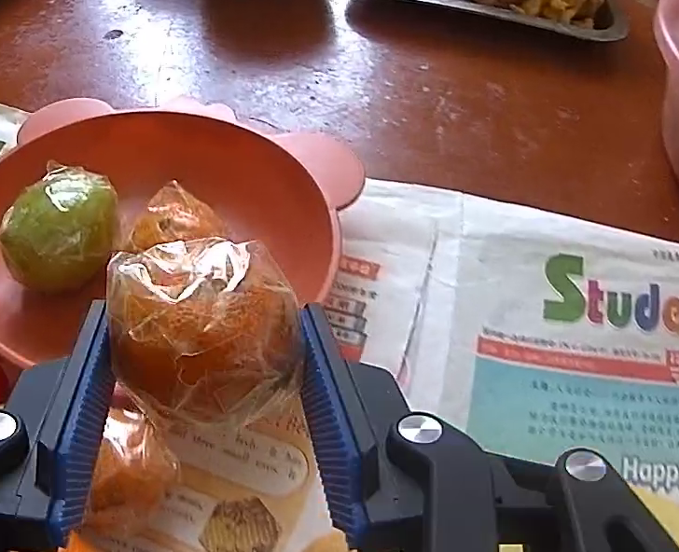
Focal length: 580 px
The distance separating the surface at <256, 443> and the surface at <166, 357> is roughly 99 mm.
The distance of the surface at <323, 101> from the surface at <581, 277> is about 157 mm.
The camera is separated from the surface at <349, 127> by 277 mm.
